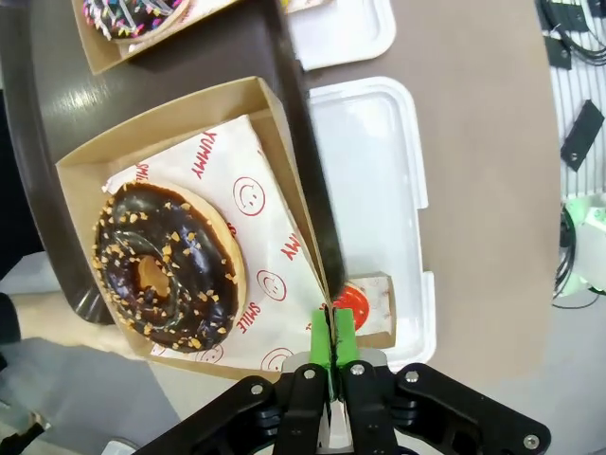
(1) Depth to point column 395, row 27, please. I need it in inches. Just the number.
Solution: 14.3
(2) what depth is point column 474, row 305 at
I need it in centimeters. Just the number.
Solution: 51.5
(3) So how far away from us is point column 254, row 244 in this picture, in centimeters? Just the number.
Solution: 16.7
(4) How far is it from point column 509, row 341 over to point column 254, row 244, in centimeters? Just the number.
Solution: 58.8
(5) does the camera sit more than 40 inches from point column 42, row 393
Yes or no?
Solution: yes
